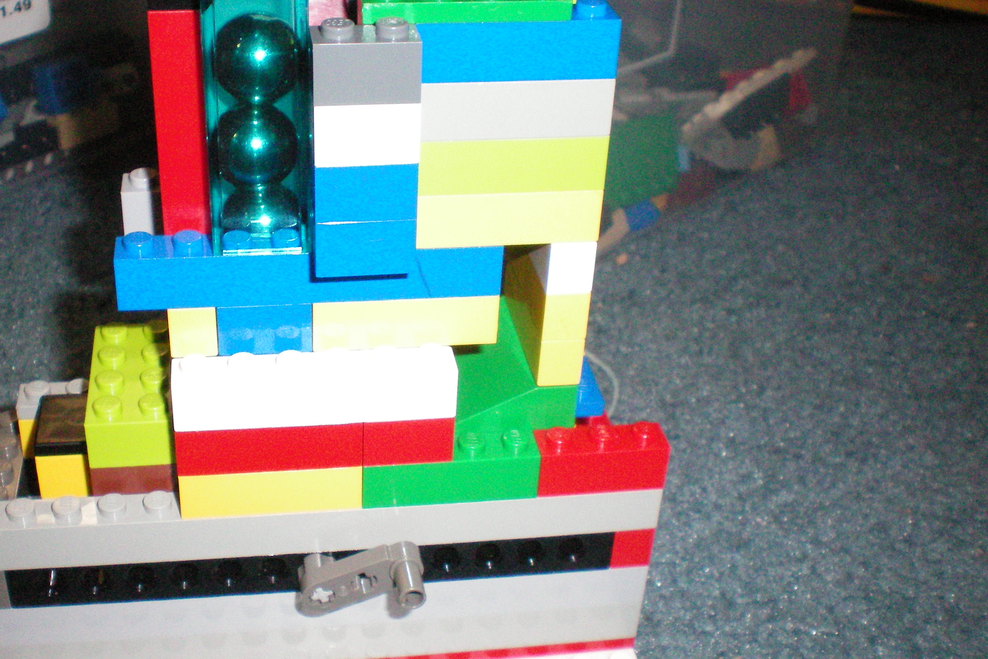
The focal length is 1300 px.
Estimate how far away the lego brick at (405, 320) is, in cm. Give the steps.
Edge pixels: (312, 327), (498, 319)
Physical size ≈ 3.2 cm
Apparent size = √((498 − 312)² + (327 − 319)²) = 186 px
Depth = focal length × physical size / apparent size = 1300 × 3.2 / 186 = 22.4 cm
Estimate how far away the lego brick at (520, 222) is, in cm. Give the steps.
Edge pixels: (416, 222), (601, 215)
Physical size ≈ 3.1 cm
Apparent size = √((601 − 416)² + (222 − 215)²) = 185 px
Depth = focal length × physical size / apparent size = 1300 × 3.1 / 185 = 21.8 cm
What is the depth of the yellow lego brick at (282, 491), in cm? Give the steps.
Edge pixels: (179, 497), (362, 487)
Physical size ≈ 3.3 cm
Apparent size = √((362 − 179)² + (497 − 487)²) = 183 px
Depth = focal length × physical size / apparent size = 1300 × 3.3 / 183 = 23.4 cm
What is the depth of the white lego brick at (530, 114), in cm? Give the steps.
Edge pixels: (421, 111), (612, 107)
Physical size ≈ 3.1 cm
Apparent size = √((612 − 421)² + (111 − 107)²) = 191 px
Depth = focal length × physical size / apparent size = 1300 × 3.1 / 191 = 21.1 cm
